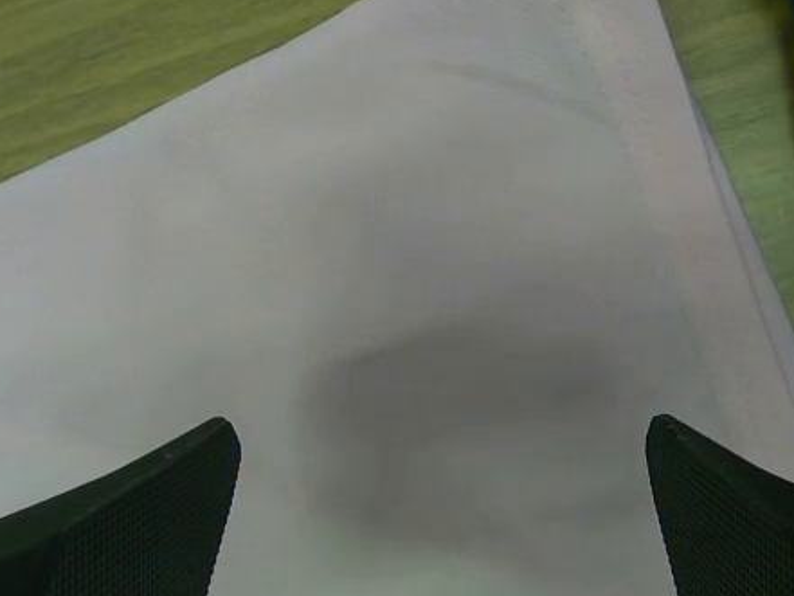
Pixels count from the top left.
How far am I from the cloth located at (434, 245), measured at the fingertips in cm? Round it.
5

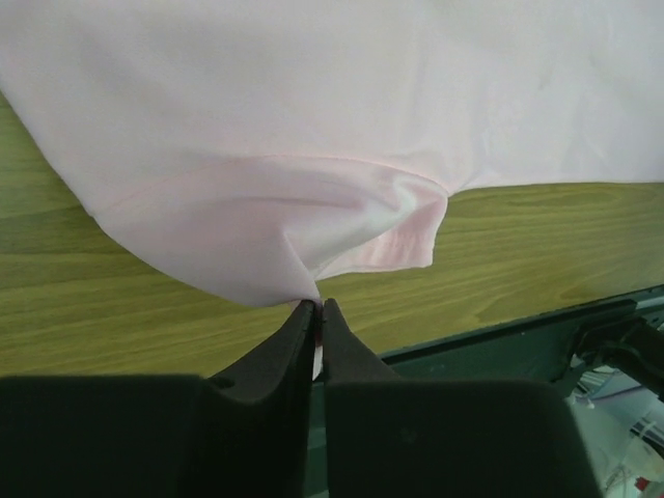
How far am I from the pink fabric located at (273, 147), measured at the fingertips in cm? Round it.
8

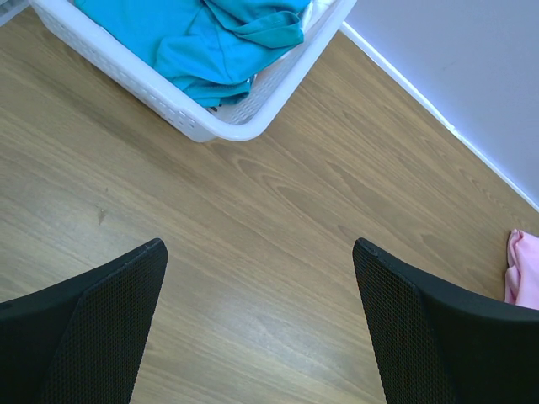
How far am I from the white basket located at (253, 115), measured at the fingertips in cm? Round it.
17

